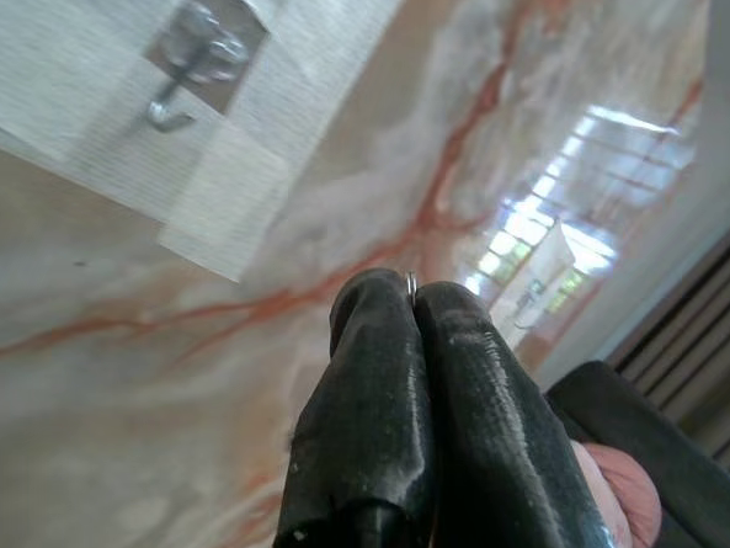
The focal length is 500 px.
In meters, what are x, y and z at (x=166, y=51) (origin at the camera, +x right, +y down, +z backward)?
(-0.045, -0.050, -0.112)

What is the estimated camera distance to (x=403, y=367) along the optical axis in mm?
64

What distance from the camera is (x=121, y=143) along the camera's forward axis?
0.383 feet

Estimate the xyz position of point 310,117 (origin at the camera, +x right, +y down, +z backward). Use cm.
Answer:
(-1.6, -4.7, -15.1)

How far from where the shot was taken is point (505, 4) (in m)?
0.187

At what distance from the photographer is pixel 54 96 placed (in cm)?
10.2

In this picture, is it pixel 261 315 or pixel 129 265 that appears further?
pixel 261 315

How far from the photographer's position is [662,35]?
0.310 m

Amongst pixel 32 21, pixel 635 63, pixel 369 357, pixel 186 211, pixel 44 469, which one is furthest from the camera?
pixel 635 63

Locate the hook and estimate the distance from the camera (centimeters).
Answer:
(188, 63), 11.6 centimeters

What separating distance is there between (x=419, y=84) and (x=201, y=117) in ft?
0.276

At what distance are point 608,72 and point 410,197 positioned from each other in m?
0.162

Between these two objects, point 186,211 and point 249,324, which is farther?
point 249,324

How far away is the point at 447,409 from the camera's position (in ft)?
0.201

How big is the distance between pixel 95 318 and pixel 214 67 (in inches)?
3.03

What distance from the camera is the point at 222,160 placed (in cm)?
13.8

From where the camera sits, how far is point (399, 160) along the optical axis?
0.197m

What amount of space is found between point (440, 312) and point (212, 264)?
0.101 metres
